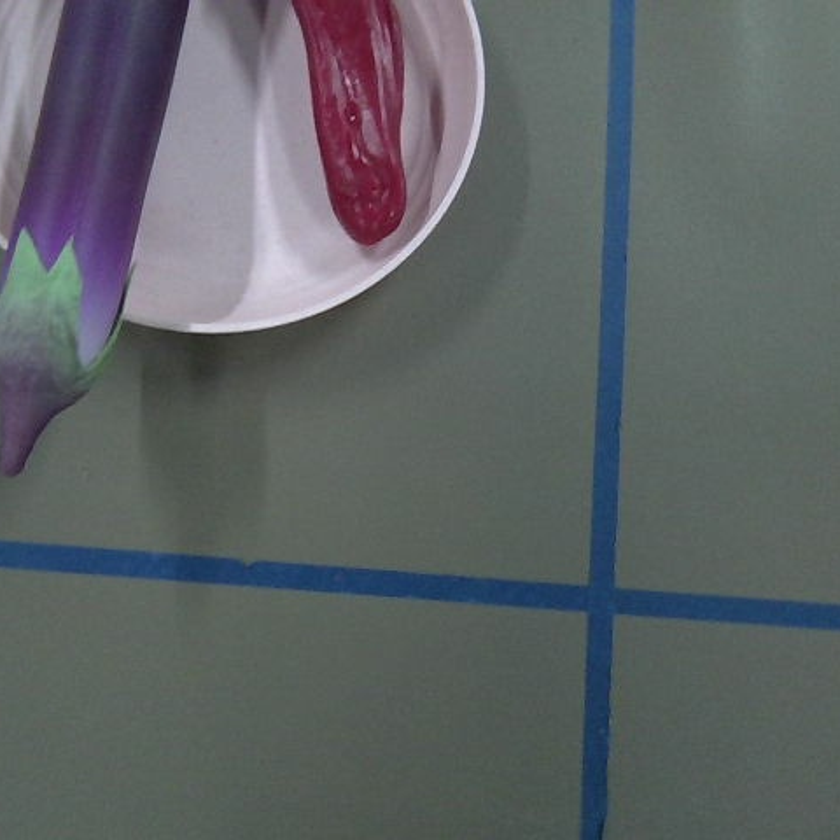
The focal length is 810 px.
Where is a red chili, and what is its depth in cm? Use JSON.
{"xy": [352, 35], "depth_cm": 29.3}
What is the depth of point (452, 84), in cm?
30.7
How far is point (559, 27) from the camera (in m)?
0.33
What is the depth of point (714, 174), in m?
0.33
